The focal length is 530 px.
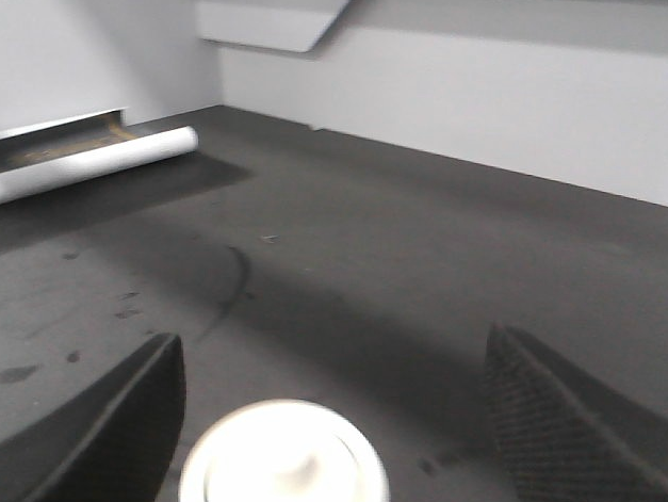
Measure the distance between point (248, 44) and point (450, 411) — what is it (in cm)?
81.2

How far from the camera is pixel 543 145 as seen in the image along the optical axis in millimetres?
728

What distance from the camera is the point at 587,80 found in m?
0.66

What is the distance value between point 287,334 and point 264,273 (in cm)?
9.8

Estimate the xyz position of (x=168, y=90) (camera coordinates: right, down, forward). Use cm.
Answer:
(-31.0, -30.3, 98.6)

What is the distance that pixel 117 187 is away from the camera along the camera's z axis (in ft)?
2.25

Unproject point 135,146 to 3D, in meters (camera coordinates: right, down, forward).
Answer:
(-0.272, -0.144, 0.723)

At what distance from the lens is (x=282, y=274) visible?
50.6 centimetres

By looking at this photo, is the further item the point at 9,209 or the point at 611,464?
the point at 9,209

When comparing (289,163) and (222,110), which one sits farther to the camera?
(222,110)

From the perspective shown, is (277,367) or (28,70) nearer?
(277,367)

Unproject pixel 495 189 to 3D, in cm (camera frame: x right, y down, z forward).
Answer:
(21.6, -8.3, 70.3)

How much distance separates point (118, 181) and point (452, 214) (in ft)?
1.43

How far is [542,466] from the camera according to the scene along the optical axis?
0.314 feet

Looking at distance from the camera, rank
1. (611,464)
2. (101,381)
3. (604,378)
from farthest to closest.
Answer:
1. (604,378)
2. (101,381)
3. (611,464)

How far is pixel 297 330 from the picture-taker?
430mm

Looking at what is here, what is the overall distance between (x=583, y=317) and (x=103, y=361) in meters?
0.39

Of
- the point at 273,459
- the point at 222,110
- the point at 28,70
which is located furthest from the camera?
the point at 222,110

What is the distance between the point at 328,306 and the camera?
1.510ft

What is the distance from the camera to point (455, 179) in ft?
2.40

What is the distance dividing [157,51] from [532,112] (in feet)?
2.14

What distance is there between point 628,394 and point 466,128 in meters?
0.50

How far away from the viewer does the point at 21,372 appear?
0.38m
